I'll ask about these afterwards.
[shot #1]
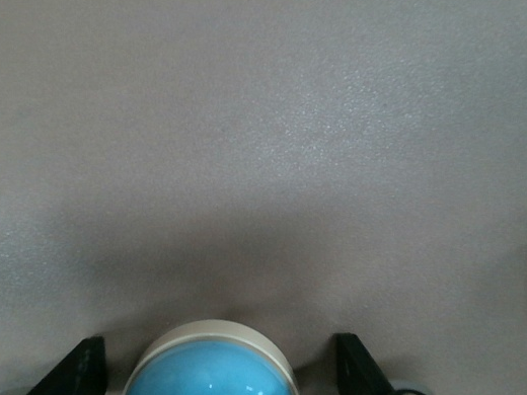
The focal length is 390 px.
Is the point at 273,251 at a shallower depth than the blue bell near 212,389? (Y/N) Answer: N
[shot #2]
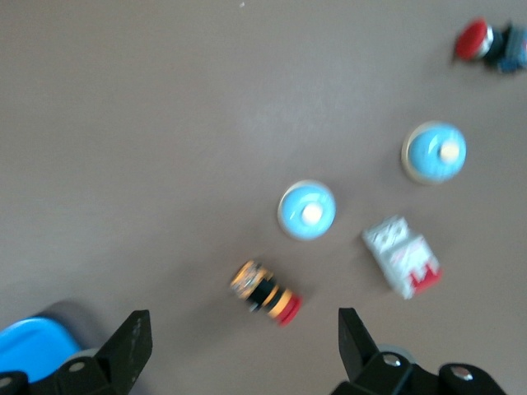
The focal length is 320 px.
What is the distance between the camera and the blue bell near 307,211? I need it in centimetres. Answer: Roughly 33.1 centimeters
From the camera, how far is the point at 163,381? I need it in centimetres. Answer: Roughly 38.6 centimeters
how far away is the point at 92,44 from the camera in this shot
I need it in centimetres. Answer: Roughly 34.8 centimeters
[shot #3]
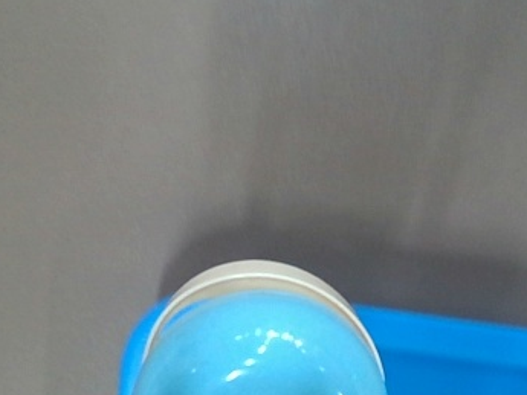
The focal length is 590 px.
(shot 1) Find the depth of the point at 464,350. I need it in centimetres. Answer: Roughly 14.5 centimeters
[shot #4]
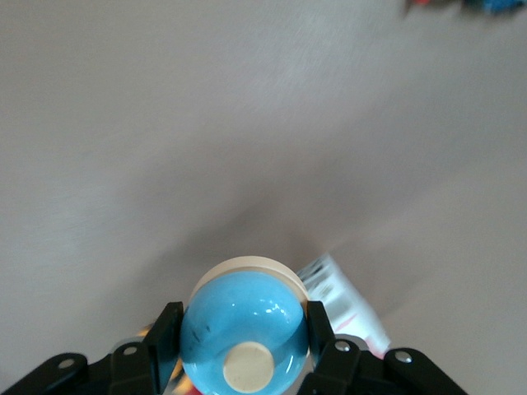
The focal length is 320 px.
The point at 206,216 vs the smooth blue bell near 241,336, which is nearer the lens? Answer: The smooth blue bell near 241,336
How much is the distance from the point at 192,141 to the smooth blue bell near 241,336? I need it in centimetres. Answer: Roughly 16.1 centimeters
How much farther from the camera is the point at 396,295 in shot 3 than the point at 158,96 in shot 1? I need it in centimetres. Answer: 9.4 centimeters
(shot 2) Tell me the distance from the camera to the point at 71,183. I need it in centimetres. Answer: Roughly 36.2 centimeters
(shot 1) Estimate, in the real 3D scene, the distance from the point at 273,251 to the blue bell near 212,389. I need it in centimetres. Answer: Roughly 5.0 centimeters
